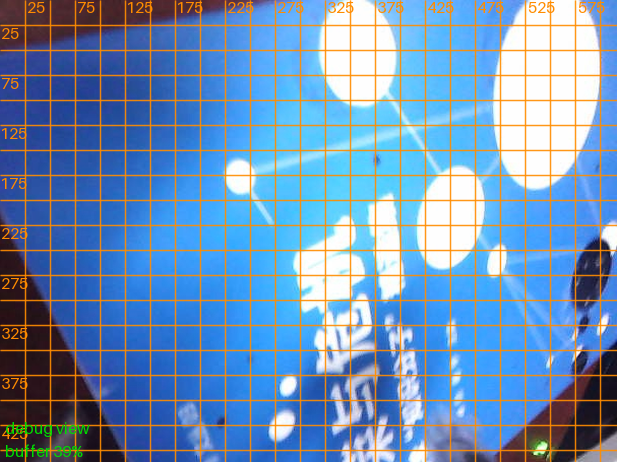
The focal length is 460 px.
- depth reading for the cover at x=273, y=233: 3.7 inches
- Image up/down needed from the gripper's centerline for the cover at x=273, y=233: up
